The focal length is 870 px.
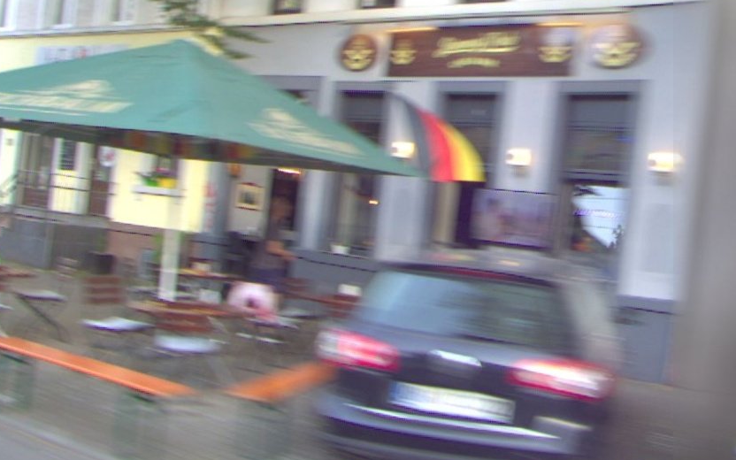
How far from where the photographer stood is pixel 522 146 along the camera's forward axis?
11.8 meters

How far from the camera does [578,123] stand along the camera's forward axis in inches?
457

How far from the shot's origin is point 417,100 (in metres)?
11.3

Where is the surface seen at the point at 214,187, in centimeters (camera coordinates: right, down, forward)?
(-261, -71, 1652)

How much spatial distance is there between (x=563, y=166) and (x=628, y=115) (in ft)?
3.63

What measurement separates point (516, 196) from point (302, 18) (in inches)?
213

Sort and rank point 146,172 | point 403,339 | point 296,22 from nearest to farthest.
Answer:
point 403,339
point 296,22
point 146,172

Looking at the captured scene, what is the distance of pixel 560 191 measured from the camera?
11.5 m

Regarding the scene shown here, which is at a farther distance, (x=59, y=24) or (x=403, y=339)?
(x=59, y=24)

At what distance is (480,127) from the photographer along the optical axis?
501 inches

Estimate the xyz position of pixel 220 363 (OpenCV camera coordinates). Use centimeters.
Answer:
(-141, 128, 914)

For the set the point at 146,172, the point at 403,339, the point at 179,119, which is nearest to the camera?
the point at 403,339

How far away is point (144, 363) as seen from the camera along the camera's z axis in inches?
348

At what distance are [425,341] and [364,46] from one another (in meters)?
9.99

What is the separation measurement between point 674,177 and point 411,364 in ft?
22.5

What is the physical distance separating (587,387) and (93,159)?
16391 millimetres

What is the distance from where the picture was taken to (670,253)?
10335 millimetres

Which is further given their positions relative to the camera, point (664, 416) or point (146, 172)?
point (146, 172)

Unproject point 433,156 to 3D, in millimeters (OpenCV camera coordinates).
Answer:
(821, -875, 10860)

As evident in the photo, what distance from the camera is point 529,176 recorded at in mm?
11861

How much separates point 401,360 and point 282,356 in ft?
16.8

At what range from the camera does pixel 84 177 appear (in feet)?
63.5

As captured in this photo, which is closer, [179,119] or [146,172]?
[179,119]
